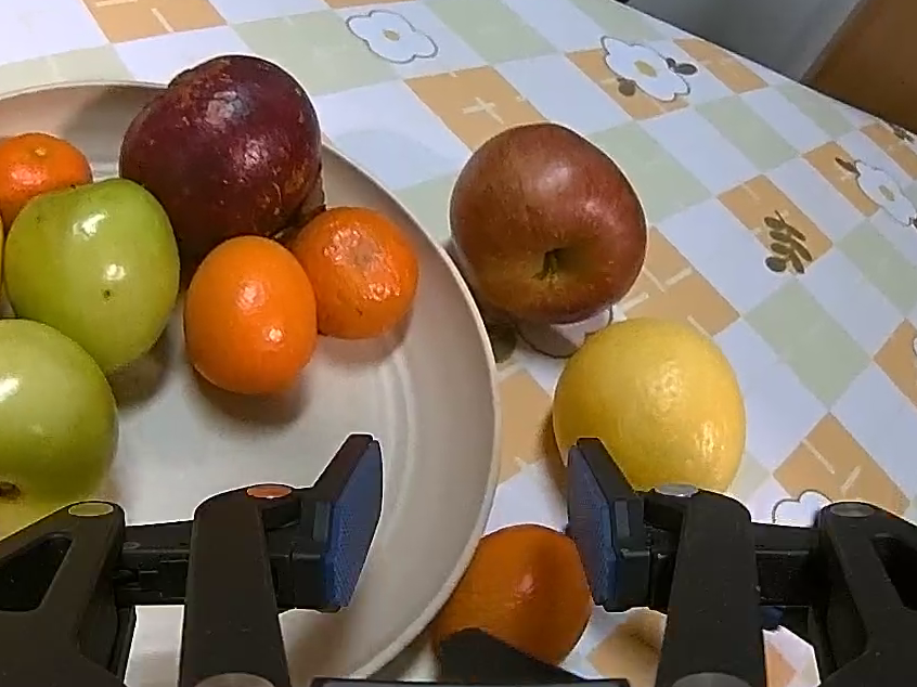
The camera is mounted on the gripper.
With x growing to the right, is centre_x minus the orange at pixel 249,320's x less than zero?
no
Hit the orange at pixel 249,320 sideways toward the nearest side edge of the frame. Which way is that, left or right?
left
